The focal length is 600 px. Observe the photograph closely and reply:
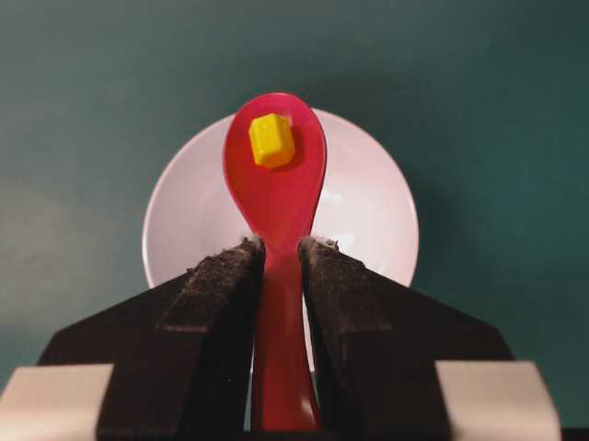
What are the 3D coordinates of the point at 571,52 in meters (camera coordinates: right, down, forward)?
(0.198, -0.125, 0.422)

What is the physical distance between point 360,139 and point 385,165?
0.069 ft

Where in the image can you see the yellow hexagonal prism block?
(271,140)

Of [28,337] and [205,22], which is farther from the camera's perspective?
[205,22]

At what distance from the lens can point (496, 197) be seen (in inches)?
15.68

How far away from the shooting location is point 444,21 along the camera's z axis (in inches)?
17.14

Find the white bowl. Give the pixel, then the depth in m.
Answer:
(368,211), 0.377 m

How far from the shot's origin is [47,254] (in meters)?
0.414

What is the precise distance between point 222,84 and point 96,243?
0.144m

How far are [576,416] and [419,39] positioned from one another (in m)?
0.272

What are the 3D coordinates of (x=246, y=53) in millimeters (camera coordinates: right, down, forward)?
(-33, -129, 441)

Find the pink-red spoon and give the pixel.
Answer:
(277, 184)

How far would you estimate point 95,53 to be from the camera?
45.3 cm

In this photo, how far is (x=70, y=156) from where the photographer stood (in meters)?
0.432

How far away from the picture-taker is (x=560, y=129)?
407 mm

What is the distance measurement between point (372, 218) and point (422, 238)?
44mm

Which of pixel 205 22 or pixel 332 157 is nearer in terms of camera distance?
pixel 332 157

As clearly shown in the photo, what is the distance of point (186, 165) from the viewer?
349 mm

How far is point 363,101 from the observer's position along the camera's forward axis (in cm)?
42.4
